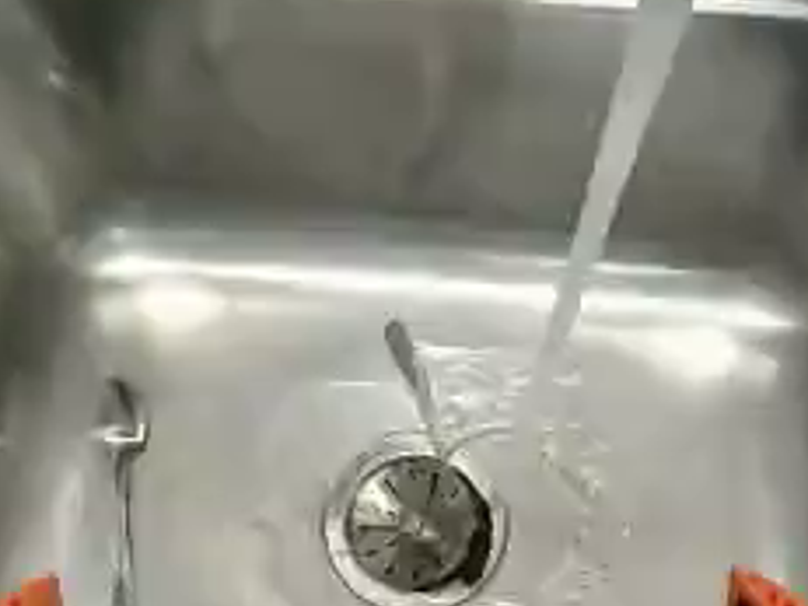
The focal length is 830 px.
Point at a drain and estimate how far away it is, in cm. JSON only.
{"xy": [414, 527], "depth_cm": 51.8}
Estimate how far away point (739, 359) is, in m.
0.528
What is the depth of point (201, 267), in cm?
54.7
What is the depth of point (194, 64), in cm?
43.3
